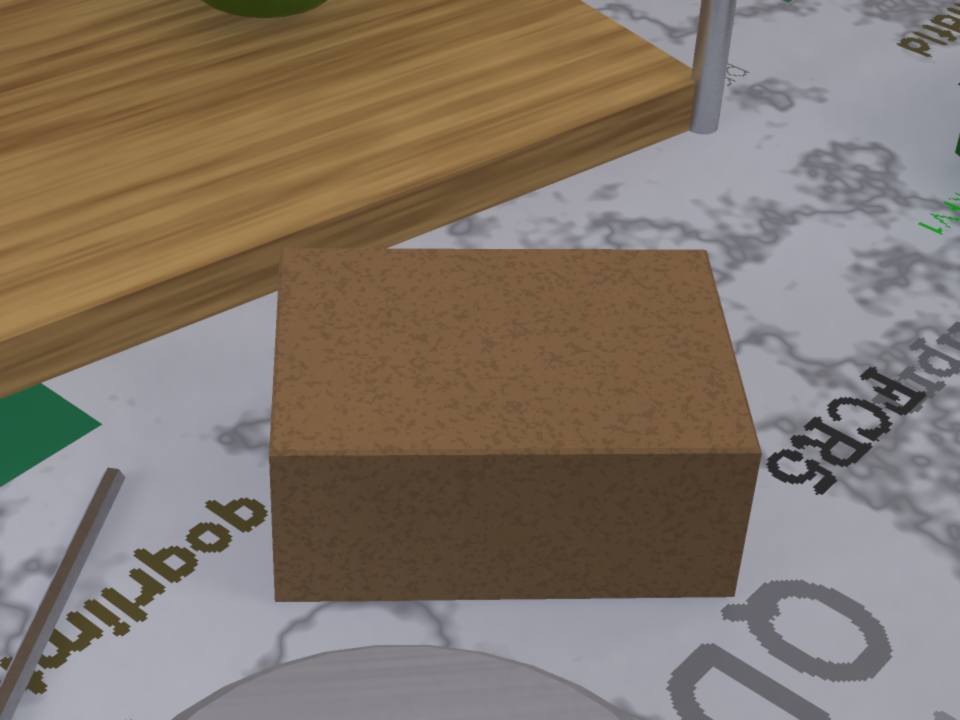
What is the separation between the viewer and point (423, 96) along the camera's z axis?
19.53 inches

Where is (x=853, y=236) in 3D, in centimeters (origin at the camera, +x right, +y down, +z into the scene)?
(10.1, -3.3, 47.9)

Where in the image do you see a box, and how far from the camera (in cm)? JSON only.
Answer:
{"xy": [506, 426], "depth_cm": 34.7}

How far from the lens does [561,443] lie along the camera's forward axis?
344 millimetres

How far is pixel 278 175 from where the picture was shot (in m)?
0.46

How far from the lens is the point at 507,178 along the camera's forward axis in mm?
480

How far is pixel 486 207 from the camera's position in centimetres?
48.1

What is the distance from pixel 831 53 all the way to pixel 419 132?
0.503 feet

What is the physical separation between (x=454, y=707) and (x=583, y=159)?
310mm

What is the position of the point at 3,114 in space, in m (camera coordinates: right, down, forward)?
(-0.129, -0.066, 0.479)

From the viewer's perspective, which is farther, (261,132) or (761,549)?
(261,132)

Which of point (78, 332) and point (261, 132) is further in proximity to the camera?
point (261, 132)

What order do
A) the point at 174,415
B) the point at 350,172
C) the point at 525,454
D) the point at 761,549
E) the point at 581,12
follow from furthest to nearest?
the point at 581,12 → the point at 350,172 → the point at 174,415 → the point at 761,549 → the point at 525,454

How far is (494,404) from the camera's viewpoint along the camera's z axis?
1.155 feet

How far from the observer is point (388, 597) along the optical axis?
14.35 inches

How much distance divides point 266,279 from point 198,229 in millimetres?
21

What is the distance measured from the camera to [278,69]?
1.655ft

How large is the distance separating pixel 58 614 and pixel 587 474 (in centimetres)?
11.0
